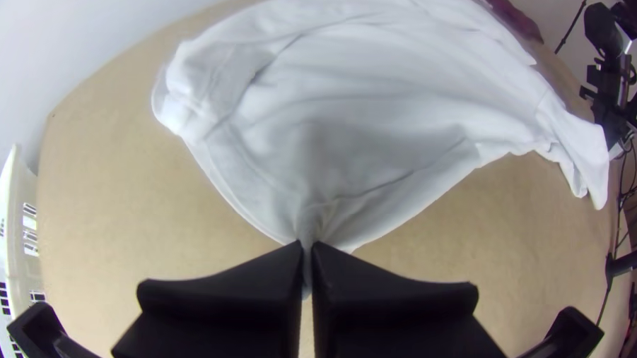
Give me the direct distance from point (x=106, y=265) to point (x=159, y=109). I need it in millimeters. ~153 mm.
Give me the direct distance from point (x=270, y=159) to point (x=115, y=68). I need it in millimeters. ~311 mm.
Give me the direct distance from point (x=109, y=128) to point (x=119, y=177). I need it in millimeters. ~77 mm.
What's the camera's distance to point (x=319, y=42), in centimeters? ~23.3 cm.
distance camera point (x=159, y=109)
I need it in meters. ~0.196 m.
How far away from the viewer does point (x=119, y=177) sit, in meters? ~0.165 m.
